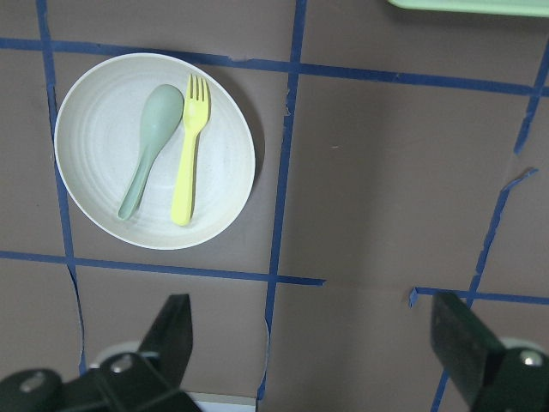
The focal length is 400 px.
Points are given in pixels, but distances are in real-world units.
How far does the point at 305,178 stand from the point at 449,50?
0.185 metres

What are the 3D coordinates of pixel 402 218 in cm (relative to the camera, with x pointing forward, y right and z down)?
(44.2, 13.3, 1.5)

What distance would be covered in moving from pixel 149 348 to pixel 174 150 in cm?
33.5

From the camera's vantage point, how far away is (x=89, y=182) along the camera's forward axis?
41.8 cm

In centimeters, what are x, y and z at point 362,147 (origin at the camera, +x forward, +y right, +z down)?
(41.4, 8.3, -5.9)

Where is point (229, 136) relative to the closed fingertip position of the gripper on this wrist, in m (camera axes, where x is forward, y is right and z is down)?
(0.251, -0.065, -0.109)

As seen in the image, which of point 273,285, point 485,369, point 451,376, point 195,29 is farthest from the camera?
point 273,285

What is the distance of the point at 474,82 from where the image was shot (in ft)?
1.278

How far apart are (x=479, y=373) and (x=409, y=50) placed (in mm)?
339

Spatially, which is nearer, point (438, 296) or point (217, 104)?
point (438, 296)

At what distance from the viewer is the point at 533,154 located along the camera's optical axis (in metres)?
0.414

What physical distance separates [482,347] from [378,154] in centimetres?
32.5

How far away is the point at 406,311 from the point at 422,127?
0.730 feet

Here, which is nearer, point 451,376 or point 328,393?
point 451,376

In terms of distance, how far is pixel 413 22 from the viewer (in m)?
0.371

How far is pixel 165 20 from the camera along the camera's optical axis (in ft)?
1.229

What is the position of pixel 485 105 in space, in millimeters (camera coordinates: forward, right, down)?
(397, 202, -99)

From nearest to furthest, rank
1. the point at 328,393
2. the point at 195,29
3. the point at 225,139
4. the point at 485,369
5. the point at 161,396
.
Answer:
the point at 161,396
the point at 485,369
the point at 195,29
the point at 225,139
the point at 328,393

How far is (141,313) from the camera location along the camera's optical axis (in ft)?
1.624

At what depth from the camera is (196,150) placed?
1.367 ft

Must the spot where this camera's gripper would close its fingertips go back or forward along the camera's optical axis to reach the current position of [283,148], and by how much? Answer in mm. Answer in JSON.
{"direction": "forward", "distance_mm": 258}

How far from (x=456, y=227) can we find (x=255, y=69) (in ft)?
0.904

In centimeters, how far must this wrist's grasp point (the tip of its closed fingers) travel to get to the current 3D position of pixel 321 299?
33.4

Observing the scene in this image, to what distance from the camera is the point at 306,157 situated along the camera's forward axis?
1.378 feet

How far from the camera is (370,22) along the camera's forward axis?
371 mm

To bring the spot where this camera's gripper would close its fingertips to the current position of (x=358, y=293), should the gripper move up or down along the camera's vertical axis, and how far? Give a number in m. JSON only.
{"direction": "down", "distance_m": 0.067}
